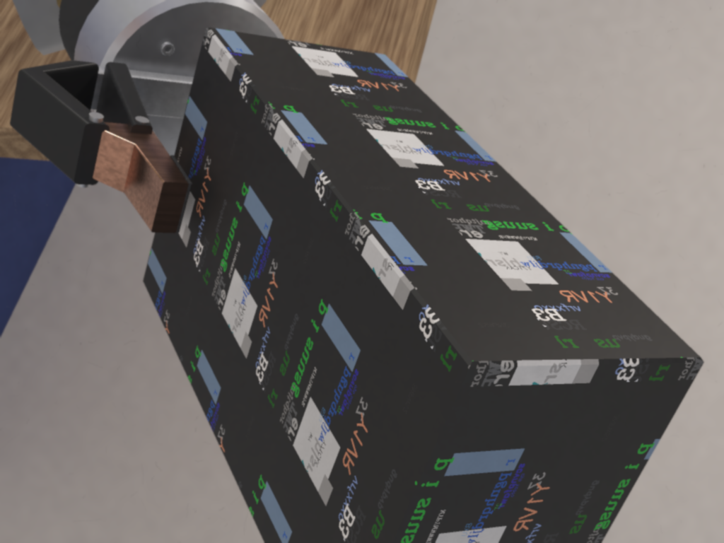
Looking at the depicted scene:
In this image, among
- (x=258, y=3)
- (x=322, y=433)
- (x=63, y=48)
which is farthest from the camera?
(x=258, y=3)

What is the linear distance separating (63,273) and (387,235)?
142.2cm

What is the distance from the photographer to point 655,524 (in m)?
1.240

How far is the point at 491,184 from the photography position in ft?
0.950

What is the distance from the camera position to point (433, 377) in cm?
21.7

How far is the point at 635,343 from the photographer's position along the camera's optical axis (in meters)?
0.235

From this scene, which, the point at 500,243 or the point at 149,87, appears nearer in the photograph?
the point at 500,243

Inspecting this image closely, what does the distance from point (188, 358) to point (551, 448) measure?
0.139 meters

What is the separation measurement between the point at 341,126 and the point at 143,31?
125mm

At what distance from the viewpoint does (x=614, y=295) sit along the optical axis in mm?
253

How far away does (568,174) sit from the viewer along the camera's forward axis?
158.0cm

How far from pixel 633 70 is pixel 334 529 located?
155.3cm

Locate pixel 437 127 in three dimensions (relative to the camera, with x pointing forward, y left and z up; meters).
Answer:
(0.315, -0.022, 0.042)

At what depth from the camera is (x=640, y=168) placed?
5.144 feet

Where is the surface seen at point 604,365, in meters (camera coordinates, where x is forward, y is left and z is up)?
(0.225, -0.051, -0.020)

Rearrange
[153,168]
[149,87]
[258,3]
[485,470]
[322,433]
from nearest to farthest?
[485,470] < [322,433] < [153,168] < [149,87] < [258,3]

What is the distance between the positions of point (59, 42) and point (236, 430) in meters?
0.278

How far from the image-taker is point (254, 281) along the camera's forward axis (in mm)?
293

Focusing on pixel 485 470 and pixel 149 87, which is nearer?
pixel 485 470

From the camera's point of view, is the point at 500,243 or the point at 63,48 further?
the point at 63,48

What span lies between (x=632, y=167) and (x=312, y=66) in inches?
51.71

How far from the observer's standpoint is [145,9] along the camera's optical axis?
0.382 metres

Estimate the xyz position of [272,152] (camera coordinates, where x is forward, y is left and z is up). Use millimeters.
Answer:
(286, 24, 32)
